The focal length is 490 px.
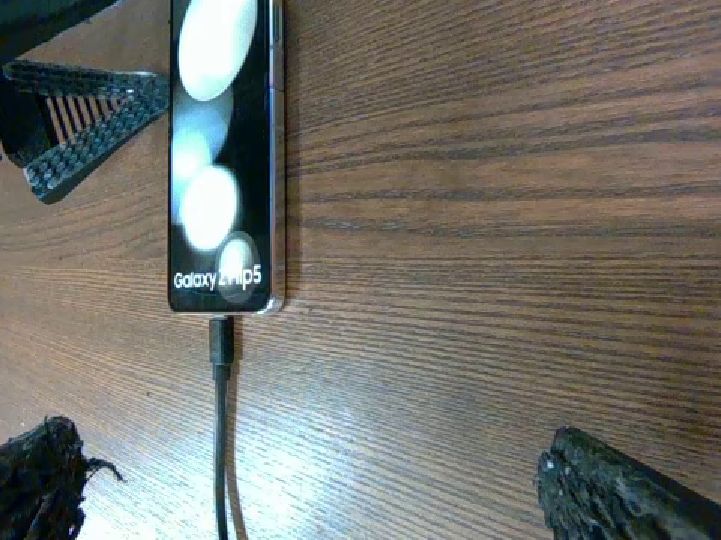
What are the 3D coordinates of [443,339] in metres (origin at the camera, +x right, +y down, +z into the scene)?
(0.023, 0.019, 0.138)

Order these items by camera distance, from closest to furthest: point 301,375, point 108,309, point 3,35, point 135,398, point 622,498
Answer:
point 622,498, point 3,35, point 301,375, point 135,398, point 108,309

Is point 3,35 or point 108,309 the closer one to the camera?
point 3,35

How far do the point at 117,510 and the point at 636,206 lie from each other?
27.1 centimetres

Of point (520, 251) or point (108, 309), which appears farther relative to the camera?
point (108, 309)

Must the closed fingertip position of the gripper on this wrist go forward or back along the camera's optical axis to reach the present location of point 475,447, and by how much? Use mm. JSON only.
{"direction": "forward", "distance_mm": 36}

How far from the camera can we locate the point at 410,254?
146 mm

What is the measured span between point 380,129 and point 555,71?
0.170 ft

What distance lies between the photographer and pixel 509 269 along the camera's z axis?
0.13m

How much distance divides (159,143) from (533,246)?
7.55 inches

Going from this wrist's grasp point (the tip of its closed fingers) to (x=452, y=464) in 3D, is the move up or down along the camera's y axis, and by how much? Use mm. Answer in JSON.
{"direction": "down", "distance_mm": 18}

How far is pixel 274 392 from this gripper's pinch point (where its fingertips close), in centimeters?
8.8

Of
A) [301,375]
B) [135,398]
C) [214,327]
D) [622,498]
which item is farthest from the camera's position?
[135,398]

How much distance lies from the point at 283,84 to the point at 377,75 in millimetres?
44

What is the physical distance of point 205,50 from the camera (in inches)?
7.93

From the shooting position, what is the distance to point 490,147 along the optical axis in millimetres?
132

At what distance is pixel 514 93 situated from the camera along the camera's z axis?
129mm

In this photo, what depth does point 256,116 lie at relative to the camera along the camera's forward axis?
181mm

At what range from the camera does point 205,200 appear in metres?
0.19

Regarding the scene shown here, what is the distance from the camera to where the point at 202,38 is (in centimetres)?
20.3

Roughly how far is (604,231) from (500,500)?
7.1cm

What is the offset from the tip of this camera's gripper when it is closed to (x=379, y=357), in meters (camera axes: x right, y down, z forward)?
(0.014, -0.008, 0.056)

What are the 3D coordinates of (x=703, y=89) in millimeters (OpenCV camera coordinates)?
(70, -37, 105)

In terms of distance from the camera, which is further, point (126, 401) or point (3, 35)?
point (126, 401)

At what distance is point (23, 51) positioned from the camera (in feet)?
0.43

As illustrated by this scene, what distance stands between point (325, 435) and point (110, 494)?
16.7 cm

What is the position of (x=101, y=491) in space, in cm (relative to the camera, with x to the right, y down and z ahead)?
(-14.5, 12.4, 25.9)
